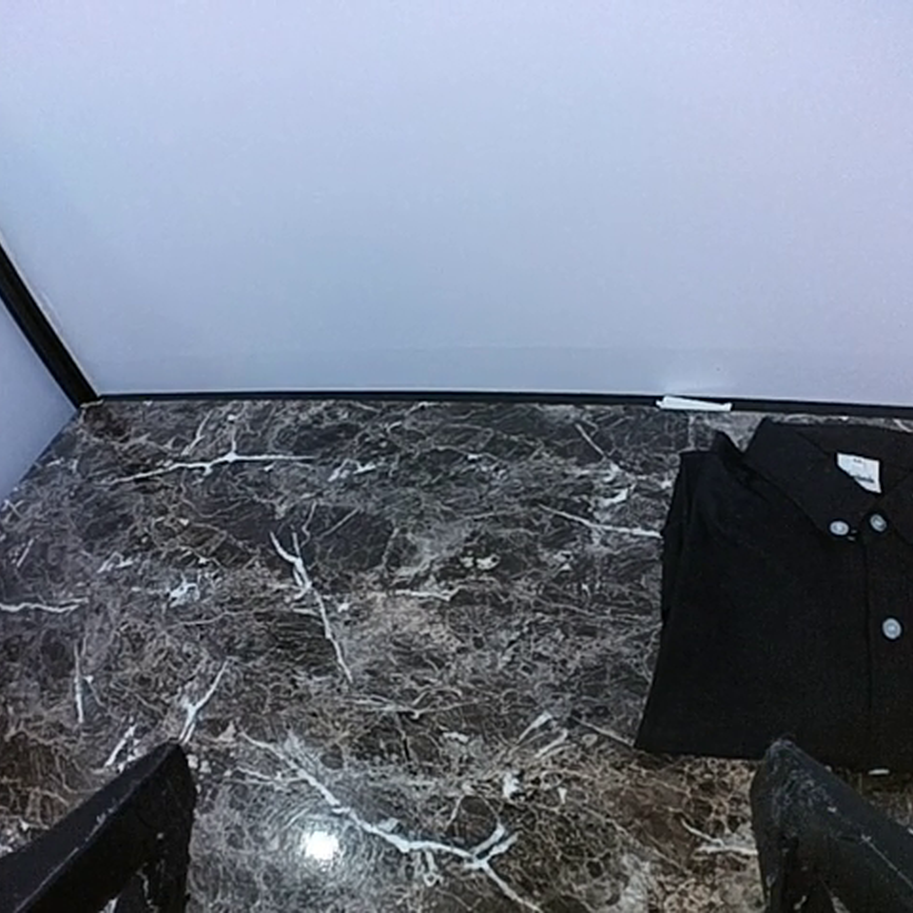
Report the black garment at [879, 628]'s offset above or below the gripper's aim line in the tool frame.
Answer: Down 13.0 centimetres
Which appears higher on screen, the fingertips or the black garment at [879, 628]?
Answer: The black garment at [879, 628]
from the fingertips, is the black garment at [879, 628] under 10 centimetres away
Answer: No
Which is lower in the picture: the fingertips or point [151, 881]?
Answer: Point [151, 881]
